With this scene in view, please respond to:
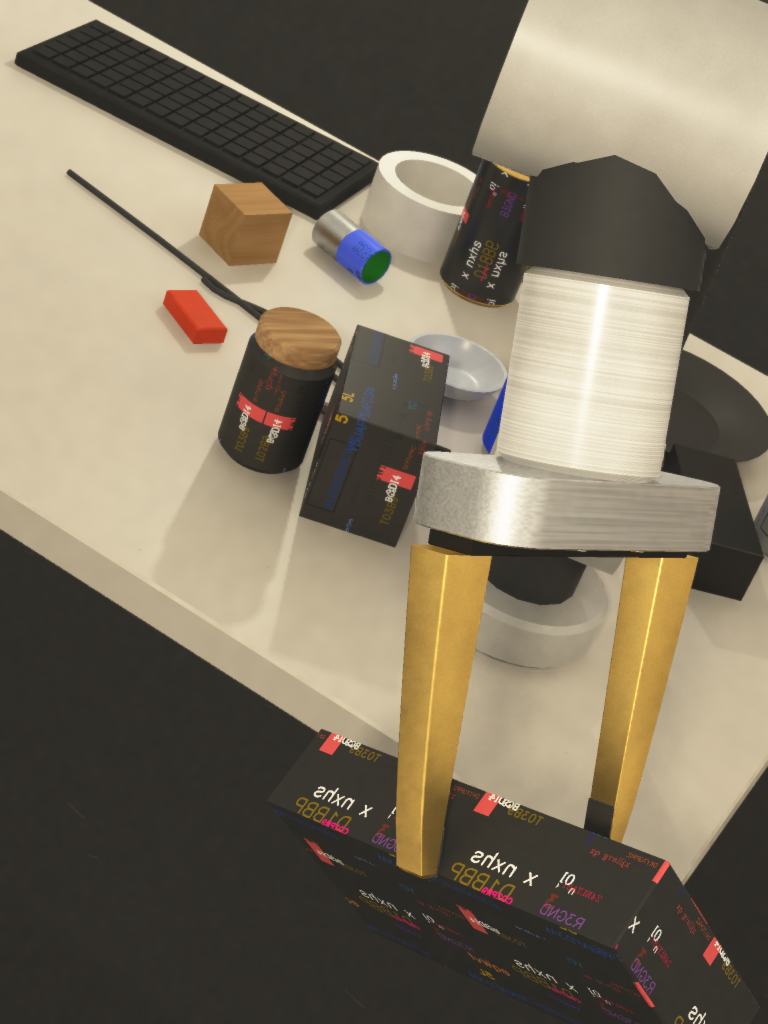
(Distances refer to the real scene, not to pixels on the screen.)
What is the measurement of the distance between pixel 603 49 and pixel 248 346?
2.234 ft

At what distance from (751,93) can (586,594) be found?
26.08 inches

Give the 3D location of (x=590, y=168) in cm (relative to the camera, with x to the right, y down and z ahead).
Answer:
(7.4, -12.3, 76.7)

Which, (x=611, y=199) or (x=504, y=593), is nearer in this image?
(x=611, y=199)

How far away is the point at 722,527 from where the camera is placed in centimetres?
149.3

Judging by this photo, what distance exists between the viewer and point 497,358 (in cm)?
163.1

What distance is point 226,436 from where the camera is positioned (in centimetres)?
143.3

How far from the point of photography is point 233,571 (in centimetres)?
133.9

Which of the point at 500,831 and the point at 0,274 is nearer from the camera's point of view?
the point at 500,831

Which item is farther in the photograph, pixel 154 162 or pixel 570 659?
pixel 154 162

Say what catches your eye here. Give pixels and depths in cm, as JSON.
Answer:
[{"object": "keyboard", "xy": [201, 116], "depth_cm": 182.8}, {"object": "jar", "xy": [280, 390], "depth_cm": 139.6}]

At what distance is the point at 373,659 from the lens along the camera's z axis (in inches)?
51.65

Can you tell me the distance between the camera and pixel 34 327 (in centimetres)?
149.7

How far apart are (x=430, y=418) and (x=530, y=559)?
12.6cm

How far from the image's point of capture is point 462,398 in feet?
5.213

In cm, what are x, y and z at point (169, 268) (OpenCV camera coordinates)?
(-16.3, -18.5, 162.6)

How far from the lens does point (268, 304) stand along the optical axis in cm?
163.0

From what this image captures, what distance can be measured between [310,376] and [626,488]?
0.629m
